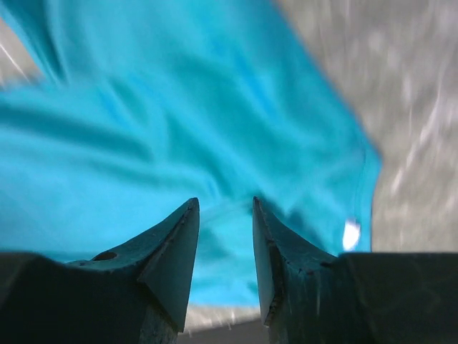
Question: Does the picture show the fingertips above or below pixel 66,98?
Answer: below

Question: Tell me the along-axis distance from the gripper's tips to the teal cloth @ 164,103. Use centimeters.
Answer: about 9.1 cm

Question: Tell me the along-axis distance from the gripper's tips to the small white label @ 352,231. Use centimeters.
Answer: about 5.0 cm

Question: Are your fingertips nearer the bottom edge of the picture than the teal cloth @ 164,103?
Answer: yes

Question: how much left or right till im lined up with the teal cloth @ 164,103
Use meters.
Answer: left by 0.048 m

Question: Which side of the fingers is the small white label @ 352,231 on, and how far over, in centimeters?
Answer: right by 12.0 cm

